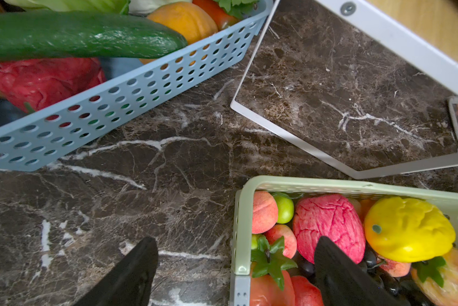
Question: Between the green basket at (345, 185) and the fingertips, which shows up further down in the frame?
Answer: The fingertips

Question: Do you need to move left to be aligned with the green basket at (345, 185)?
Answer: No

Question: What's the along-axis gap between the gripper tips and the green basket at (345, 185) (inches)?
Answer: 3 in

